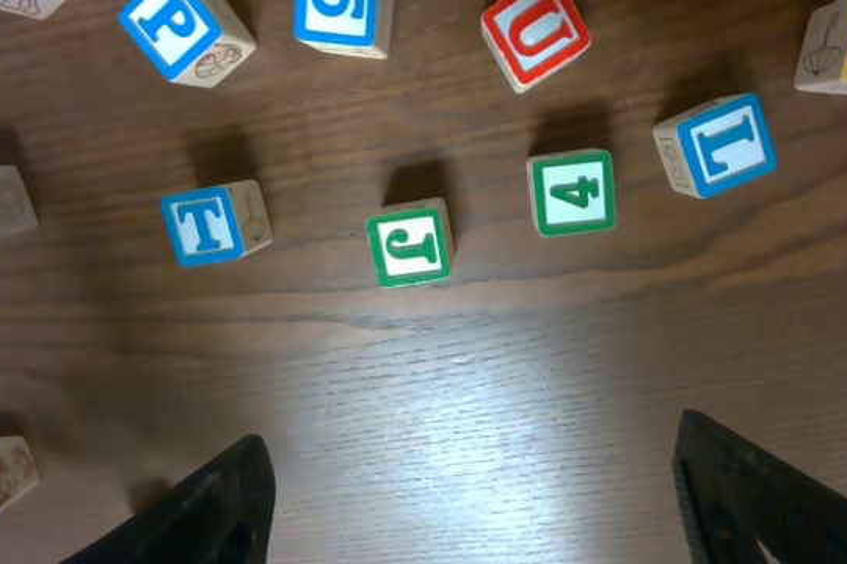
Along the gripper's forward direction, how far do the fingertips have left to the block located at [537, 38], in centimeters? 13 centimeters.
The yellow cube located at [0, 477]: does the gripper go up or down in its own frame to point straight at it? Down.
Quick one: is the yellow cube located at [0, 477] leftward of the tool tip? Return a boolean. True
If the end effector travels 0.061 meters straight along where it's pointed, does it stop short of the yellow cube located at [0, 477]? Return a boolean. True
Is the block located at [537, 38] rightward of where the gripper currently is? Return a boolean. True
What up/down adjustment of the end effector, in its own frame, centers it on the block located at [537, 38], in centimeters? Up 7 centimeters.
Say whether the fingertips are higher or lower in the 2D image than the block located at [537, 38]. Lower.
